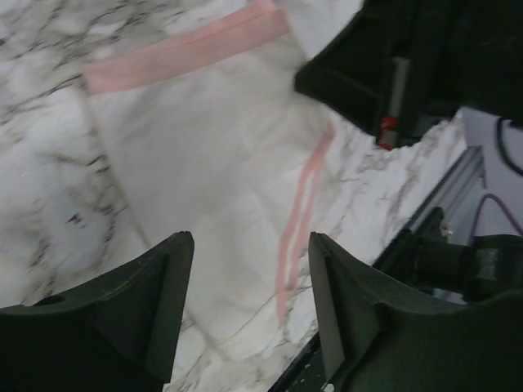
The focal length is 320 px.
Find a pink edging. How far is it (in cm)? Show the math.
Position in the image: (224, 37)
Edges: (180, 36), (193, 70)
Apparent size = √((193 − 180)² + (70 − 36)²) = 36 px
Actual size ≈ 2.3 cm
Distance = focal length × actual size ÷ apparent size = 320 × 2.3 ÷ 36 = 20.4 cm
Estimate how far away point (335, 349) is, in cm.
9.5
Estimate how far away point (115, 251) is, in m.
0.19
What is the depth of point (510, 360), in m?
0.03
